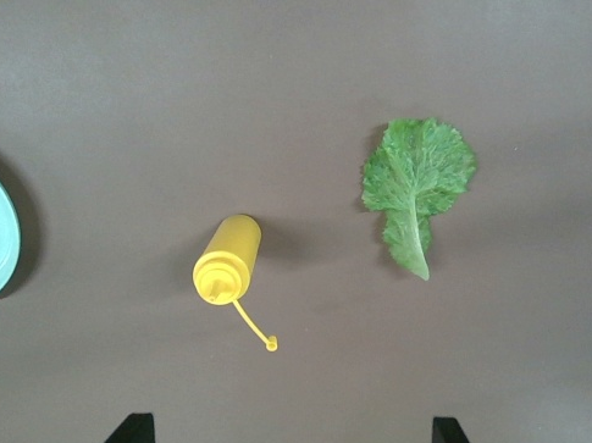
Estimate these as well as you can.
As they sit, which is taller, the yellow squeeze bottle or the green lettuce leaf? It's the yellow squeeze bottle.
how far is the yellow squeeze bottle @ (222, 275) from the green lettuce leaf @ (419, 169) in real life Roughly 0.238 m.
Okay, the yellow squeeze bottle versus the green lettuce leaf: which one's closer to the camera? That's the yellow squeeze bottle.
